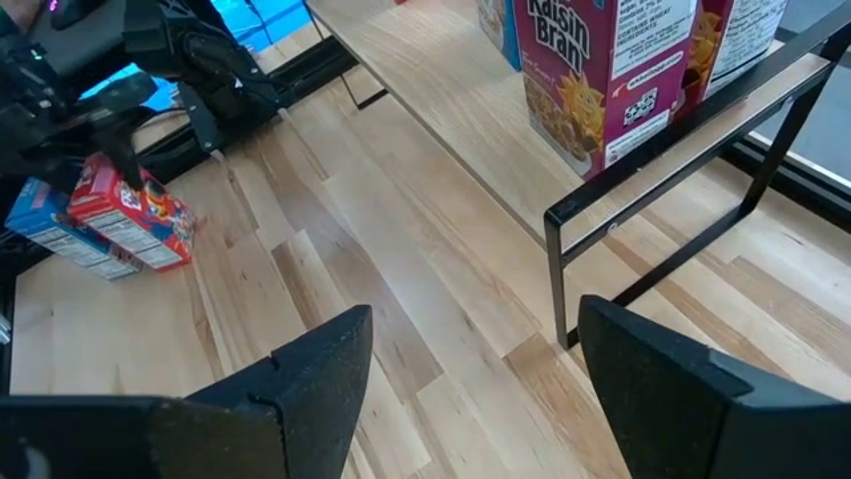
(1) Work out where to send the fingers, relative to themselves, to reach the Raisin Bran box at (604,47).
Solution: 5.3 cm right; 6.7 cm up; 7.9 cm forward
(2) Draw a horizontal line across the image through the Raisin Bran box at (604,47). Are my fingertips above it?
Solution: no
